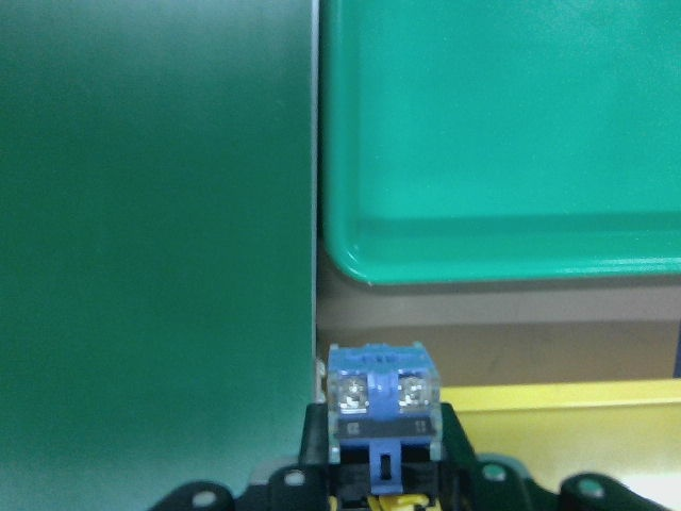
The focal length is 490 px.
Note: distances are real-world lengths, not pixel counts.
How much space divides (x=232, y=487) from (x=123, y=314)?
3.61 inches

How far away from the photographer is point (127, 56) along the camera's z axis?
0.622 feet

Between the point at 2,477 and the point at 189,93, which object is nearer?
the point at 189,93

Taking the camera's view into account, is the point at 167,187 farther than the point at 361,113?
No

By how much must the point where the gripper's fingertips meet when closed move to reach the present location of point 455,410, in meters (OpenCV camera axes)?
(0.056, 0.035, 0.138)

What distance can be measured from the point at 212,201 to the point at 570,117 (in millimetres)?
200

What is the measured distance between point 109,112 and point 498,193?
19.9 cm

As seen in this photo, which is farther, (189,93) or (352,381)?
(189,93)

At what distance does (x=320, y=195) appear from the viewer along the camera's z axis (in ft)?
0.83

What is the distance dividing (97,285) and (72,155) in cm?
5.3

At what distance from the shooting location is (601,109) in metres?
0.27

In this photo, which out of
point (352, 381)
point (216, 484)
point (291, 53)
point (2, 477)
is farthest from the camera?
point (2, 477)

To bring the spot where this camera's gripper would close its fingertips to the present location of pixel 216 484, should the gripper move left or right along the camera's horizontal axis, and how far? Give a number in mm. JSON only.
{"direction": "left", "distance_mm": 40}

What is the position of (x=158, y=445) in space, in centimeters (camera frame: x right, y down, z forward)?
(-8.2, 8.4, 21.9)

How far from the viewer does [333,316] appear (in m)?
0.29

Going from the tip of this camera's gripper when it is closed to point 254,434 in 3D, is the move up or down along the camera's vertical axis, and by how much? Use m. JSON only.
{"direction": "down", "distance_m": 0.022}

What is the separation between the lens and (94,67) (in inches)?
7.47

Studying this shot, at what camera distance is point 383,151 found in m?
0.27

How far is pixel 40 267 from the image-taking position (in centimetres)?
20.1

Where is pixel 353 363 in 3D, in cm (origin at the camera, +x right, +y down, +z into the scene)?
(0.3, 3.1, 14.1)

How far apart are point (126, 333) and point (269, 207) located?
8.1 cm

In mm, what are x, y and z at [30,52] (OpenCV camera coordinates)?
(-119, -77, 187)

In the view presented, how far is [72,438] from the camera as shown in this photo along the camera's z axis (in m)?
0.22

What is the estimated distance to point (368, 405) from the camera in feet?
0.43

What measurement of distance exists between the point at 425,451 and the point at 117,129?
16.3 centimetres

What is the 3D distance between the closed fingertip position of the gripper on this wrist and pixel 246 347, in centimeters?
7.7

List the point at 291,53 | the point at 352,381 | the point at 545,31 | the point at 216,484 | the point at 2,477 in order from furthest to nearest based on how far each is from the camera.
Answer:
the point at 545,31
the point at 2,477
the point at 291,53
the point at 352,381
the point at 216,484
